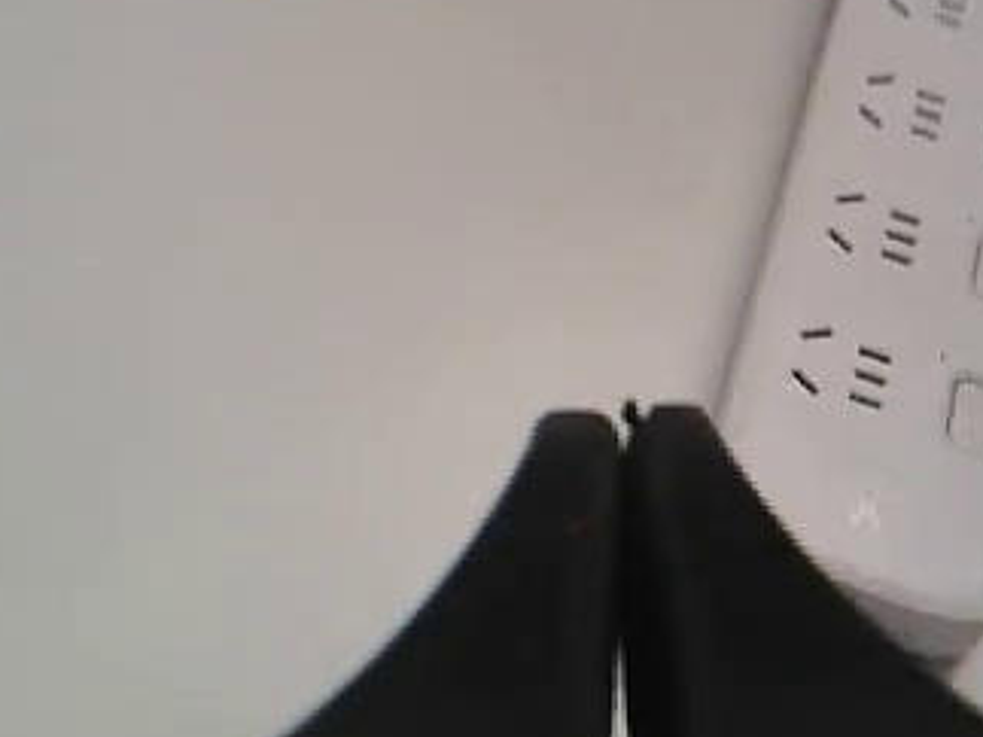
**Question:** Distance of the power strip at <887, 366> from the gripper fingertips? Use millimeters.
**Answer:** About 228 mm

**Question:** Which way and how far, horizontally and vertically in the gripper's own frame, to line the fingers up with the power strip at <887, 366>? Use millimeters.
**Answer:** 62 mm right; 87 mm down

